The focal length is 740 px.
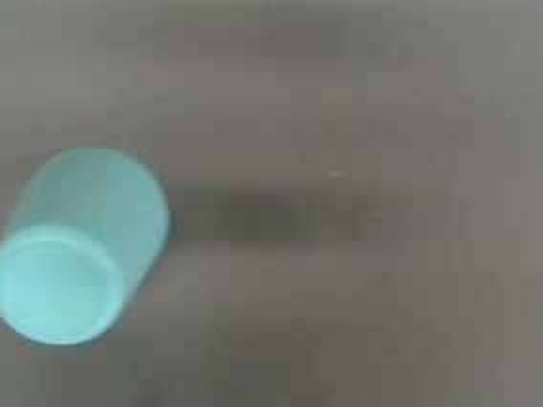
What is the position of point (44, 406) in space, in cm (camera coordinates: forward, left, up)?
(43.2, 13.0, -11.6)

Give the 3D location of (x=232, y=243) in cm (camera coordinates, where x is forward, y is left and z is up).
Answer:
(39.6, 2.0, -2.1)

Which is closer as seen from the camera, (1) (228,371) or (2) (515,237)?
(2) (515,237)

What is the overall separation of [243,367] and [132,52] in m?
0.186

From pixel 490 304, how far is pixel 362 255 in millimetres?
80

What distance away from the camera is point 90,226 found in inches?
12.31

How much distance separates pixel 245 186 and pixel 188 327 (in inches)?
3.52

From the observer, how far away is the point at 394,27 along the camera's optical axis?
14.00 inches

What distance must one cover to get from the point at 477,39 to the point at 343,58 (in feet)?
0.218

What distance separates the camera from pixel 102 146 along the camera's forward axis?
376 mm

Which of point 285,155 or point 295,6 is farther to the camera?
point 285,155

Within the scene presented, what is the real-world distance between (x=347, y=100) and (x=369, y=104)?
0.012 metres

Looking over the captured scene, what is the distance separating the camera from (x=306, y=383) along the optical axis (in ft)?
1.405

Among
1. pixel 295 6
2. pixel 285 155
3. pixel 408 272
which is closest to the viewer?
pixel 295 6

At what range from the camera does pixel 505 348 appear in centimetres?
42.2

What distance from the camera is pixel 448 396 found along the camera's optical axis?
0.433m

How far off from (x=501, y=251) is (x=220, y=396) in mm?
179

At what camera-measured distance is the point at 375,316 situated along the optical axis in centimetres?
41.3

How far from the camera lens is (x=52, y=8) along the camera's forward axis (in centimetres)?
35.1

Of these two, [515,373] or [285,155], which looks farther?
[515,373]

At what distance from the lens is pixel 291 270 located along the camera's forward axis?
40.2cm

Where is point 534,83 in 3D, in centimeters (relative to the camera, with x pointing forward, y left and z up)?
(36.6, -13.3, 6.1)

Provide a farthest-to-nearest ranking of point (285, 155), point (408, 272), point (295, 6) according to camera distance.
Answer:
1. point (408, 272)
2. point (285, 155)
3. point (295, 6)
